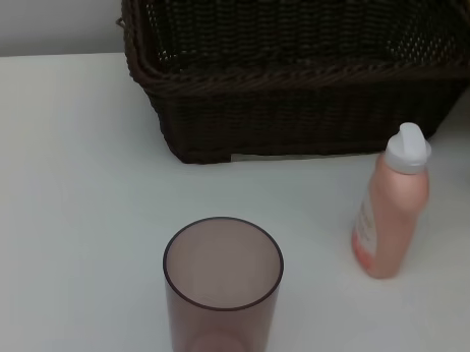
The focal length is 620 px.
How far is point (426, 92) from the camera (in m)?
0.50
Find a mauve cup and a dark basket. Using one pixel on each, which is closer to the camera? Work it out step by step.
Mauve cup: pixel (223, 264), depth ≈ 39.9 cm
Dark basket: pixel (241, 76), depth ≈ 46.7 cm
Comparison: 39.9 < 46.7
Answer: mauve cup
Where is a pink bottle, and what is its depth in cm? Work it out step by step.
Position in the image: (395, 200)
Edges: (367, 191), (421, 210)
Apparent size = √((421 − 367)² + (210 − 191)²) = 57 px
True size ≈ 4.0 cm
Distance = focal length × true size / apparent size = 620 × 4.0 / 57 = 43.5 cm
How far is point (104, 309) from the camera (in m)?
0.45
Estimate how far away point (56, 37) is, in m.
0.67
